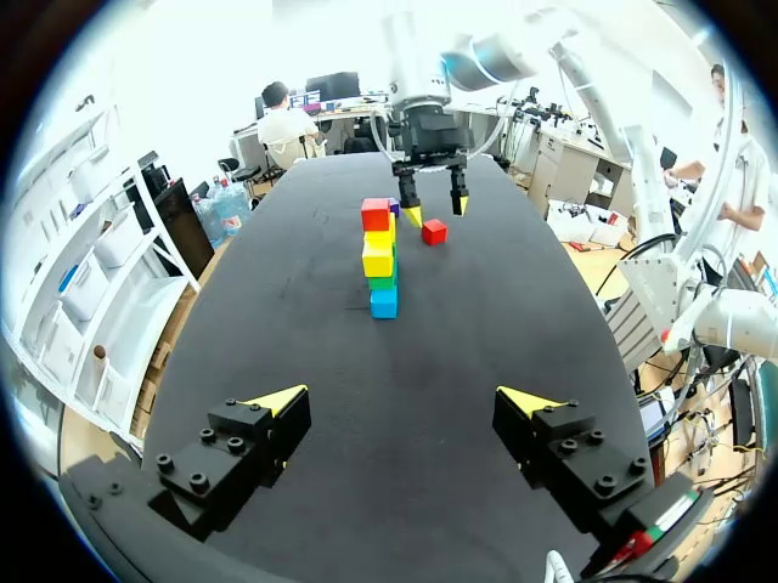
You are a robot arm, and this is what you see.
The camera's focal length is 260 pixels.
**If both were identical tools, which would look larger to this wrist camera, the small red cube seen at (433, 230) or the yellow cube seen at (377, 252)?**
the yellow cube

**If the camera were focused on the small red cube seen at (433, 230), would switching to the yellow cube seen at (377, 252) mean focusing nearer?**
yes

